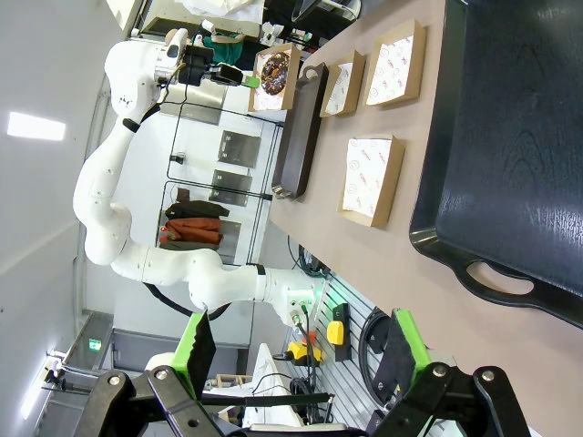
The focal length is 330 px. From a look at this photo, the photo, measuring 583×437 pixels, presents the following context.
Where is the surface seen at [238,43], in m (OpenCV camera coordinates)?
(-0.450, -1.527, 2.442)

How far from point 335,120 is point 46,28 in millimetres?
2545

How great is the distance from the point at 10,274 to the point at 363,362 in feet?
9.261

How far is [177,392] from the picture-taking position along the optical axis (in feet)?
0.272

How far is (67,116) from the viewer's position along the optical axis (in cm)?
265.4

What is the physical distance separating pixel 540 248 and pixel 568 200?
0.170 feet

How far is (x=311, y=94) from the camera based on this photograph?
93.1 cm

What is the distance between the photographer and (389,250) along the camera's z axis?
1.589 feet

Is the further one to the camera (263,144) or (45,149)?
(263,144)

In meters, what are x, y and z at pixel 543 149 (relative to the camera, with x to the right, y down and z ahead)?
(0.240, -0.073, 0.245)

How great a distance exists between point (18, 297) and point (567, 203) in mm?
3376

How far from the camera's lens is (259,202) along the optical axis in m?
4.475

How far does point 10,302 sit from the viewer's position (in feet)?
6.583

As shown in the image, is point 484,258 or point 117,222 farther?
point 117,222

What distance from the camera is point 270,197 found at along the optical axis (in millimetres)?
4494

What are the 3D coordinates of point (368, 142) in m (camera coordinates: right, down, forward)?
(0.131, -0.144, 0.547)

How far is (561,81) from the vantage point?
8.61 inches

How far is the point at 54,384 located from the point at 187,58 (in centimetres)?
71.2

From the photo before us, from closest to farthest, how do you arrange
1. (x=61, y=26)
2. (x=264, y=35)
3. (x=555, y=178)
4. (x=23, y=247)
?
(x=555, y=178)
(x=61, y=26)
(x=23, y=247)
(x=264, y=35)

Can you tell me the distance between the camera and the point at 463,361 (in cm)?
31.0

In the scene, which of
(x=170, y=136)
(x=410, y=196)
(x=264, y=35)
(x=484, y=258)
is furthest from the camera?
(x=170, y=136)

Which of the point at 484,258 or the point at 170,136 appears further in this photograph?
the point at 170,136

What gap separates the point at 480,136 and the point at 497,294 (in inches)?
7.21
